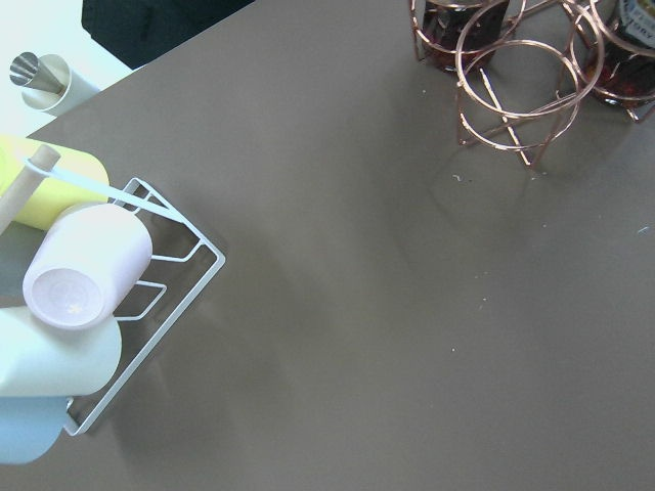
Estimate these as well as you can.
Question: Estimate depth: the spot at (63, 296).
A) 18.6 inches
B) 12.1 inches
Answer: B)

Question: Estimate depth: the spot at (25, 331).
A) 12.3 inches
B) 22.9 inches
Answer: A)

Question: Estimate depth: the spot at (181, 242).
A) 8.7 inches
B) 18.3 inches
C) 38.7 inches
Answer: B)

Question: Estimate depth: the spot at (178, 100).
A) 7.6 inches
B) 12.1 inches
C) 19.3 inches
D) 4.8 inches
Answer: C)

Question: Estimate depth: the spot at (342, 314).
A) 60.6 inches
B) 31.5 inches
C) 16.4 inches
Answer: C)

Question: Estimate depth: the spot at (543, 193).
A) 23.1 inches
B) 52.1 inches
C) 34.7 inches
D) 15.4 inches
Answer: D)

